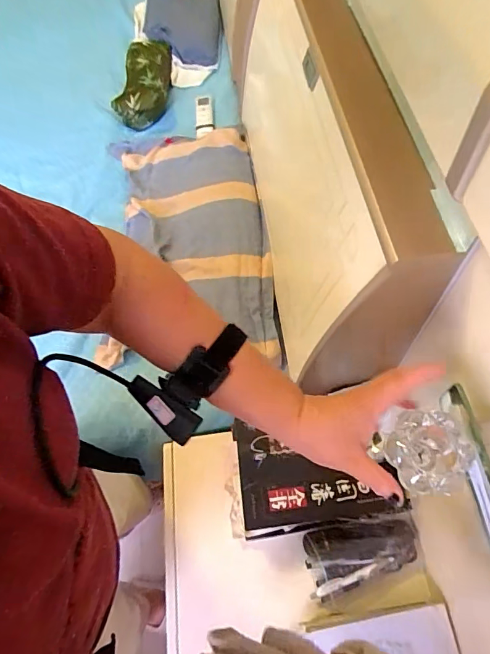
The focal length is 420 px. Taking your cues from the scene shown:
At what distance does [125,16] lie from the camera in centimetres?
158.8

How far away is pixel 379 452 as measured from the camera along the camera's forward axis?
0.357 m

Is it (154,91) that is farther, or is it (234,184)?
(154,91)

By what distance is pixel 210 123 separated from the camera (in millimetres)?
1186

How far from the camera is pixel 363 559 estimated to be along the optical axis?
66.8 centimetres

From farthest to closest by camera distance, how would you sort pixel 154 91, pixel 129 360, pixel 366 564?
1. pixel 154 91
2. pixel 129 360
3. pixel 366 564

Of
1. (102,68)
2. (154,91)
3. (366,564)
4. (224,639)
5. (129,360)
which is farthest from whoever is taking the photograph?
(102,68)

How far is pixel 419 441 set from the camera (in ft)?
1.297

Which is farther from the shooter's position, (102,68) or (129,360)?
(102,68)

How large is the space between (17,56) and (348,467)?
190.7 centimetres

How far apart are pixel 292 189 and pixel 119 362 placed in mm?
532

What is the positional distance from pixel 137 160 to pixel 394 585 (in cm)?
108.7

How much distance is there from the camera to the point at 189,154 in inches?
41.91

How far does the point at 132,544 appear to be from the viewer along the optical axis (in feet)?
3.560

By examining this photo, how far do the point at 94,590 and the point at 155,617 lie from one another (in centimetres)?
86.1

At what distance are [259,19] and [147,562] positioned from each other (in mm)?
1518

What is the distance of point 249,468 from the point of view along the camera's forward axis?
0.704 m

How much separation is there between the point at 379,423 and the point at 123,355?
620 millimetres

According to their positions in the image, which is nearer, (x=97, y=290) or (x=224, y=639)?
(x=97, y=290)

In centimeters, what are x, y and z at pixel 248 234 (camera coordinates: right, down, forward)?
(0.9, -20.2, 92.1)

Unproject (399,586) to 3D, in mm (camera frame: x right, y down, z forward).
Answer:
(247, 412, 668)

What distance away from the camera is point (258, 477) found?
2.281 feet

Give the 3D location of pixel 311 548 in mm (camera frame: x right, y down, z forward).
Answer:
(107, 348, 670)
